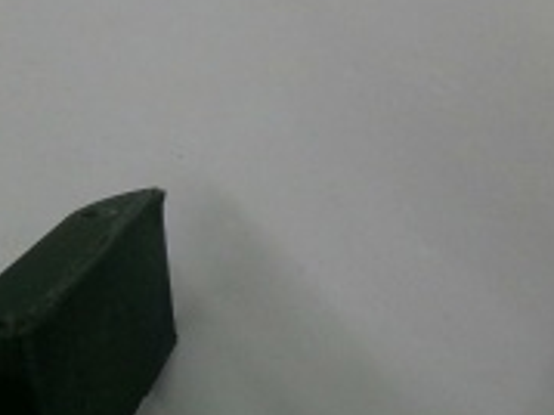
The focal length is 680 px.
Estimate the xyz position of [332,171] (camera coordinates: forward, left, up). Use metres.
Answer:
(0.114, -0.010, 0.006)

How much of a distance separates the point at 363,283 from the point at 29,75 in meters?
0.07

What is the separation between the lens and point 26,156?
12.4cm

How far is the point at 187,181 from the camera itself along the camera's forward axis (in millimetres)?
117

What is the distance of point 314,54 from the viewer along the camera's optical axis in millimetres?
125

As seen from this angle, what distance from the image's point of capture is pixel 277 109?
121 millimetres

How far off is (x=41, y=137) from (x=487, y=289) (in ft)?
0.27

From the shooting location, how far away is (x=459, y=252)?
0.10 meters

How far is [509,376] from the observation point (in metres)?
0.10

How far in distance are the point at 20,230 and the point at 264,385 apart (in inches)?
1.92

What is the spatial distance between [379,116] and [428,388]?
48 mm

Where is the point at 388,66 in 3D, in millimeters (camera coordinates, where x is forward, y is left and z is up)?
(122, -21, 26)

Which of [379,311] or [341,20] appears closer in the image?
[379,311]

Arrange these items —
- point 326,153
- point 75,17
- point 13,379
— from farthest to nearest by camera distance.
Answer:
1. point 75,17
2. point 326,153
3. point 13,379

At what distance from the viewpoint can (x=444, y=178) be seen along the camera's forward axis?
11.1 centimetres

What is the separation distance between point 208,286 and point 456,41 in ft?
0.21

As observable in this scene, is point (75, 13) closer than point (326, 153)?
No

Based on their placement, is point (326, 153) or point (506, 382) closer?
point (506, 382)

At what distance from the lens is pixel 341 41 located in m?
0.13

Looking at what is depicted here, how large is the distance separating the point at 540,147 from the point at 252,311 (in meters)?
0.06

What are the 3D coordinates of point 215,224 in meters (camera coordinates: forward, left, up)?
(0.113, 0.010, -0.003)

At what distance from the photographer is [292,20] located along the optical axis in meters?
0.13

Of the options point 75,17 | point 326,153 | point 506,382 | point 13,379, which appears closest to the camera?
point 13,379
